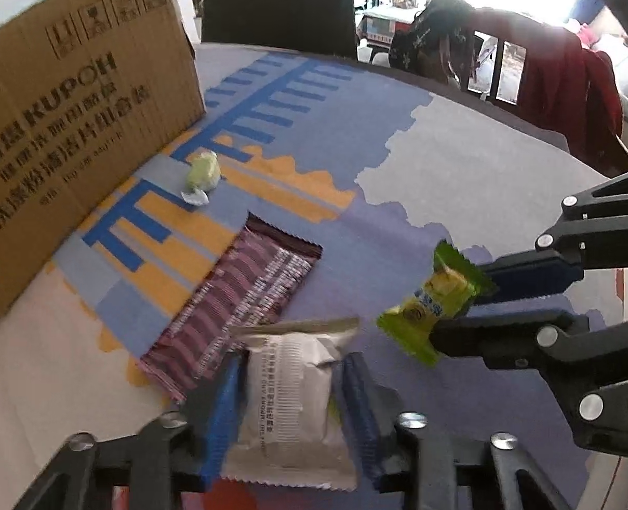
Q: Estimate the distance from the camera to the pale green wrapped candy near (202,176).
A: Approx. 18.1cm
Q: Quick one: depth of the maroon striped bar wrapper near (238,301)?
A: Approx. 13.6cm
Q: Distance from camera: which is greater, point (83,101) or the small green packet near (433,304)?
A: Point (83,101)
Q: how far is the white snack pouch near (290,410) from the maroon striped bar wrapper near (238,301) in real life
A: Approx. 5.8cm
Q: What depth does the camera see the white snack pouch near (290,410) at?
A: Approx. 9.4cm
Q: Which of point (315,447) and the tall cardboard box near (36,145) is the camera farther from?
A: The tall cardboard box near (36,145)
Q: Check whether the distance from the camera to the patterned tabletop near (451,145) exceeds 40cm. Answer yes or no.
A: No
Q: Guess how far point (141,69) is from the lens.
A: Approx. 16.1cm
